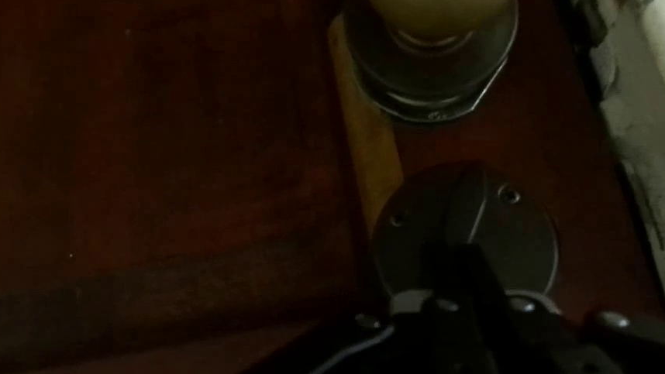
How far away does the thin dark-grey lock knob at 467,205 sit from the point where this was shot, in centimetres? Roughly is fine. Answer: The thin dark-grey lock knob at 467,205 sits about 20 centimetres away.
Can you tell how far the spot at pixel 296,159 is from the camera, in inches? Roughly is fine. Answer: Maybe 9 inches.
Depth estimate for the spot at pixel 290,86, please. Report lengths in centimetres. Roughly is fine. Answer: It's 25 centimetres away.
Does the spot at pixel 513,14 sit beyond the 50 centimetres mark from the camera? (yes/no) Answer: no
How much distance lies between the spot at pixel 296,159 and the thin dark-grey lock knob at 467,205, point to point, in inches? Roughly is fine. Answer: About 3 inches apart.
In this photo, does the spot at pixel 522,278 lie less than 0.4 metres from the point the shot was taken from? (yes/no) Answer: yes
